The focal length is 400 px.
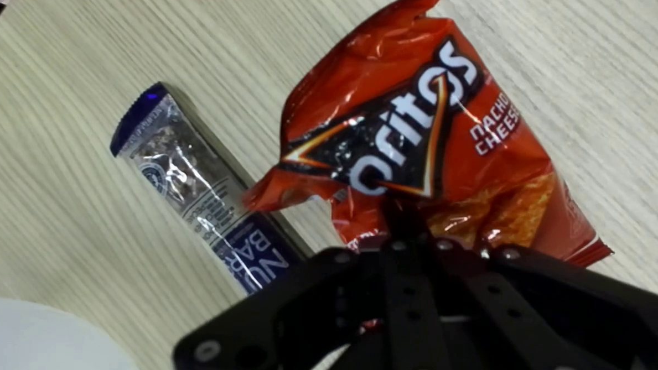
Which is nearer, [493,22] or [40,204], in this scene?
[493,22]

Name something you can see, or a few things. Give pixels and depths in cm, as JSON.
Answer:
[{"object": "glossy orange-red chip packet", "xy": [427, 128], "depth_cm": 14.4}]

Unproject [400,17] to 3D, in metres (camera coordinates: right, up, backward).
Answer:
(0.026, 0.061, -0.148)

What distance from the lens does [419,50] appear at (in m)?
0.144

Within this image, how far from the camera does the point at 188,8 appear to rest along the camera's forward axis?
0.212 meters

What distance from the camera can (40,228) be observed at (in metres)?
0.248

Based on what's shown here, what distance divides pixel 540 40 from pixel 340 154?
0.366 ft

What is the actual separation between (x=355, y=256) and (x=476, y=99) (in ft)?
0.240

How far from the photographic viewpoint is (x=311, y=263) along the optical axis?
118mm

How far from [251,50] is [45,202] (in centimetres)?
16.0

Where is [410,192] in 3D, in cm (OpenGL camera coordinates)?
(3.0, -0.3, -14.7)

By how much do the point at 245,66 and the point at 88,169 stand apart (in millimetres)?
114

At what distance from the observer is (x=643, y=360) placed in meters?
0.090

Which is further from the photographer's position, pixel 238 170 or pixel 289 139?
pixel 238 170

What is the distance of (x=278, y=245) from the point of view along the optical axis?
20.3 cm

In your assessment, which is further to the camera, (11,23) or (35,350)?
(11,23)

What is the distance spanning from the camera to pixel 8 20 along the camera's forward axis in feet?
0.768

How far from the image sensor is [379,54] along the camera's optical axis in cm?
14.5
